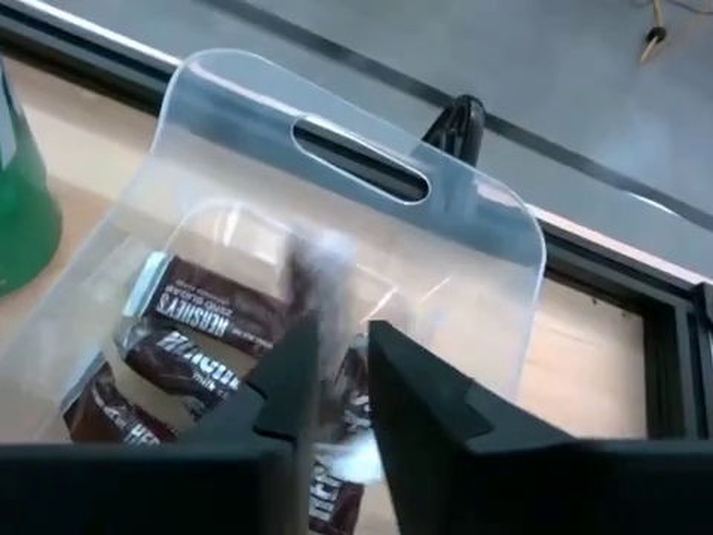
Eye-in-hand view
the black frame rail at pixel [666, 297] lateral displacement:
right: 17.7 cm
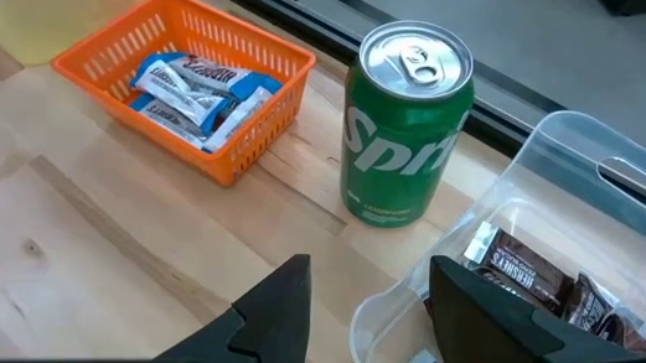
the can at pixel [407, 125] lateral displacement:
right: 1.9 cm
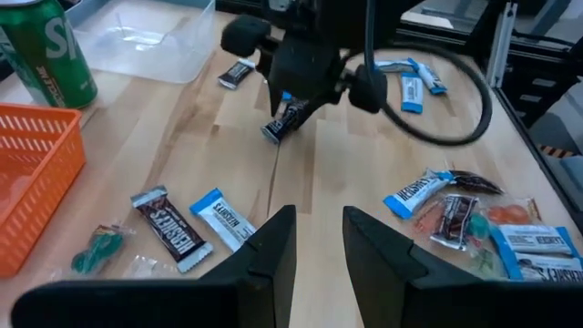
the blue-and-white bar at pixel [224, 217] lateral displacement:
left: 7.6 cm
